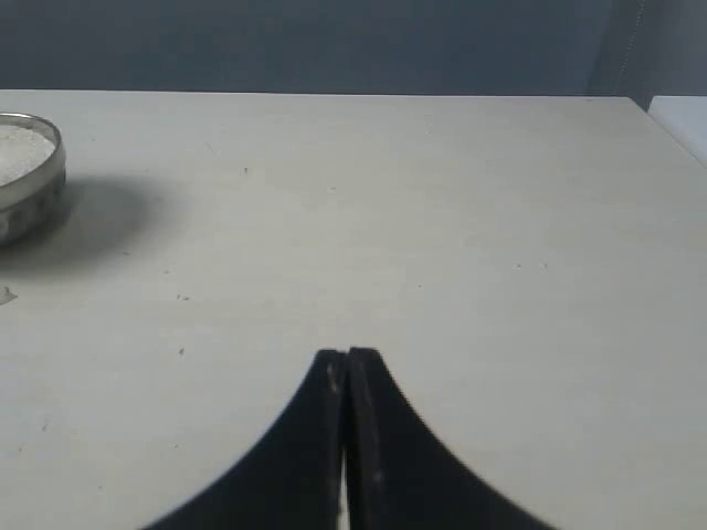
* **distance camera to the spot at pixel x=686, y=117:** 59.5 centimeters.
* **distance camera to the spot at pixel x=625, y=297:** 38.0 centimeters.
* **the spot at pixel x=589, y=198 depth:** 47.9 centimeters.
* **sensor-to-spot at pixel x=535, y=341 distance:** 34.5 centimeters.
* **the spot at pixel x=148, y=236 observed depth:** 41.9 centimeters.
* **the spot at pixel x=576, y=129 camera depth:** 58.3 centimeters.
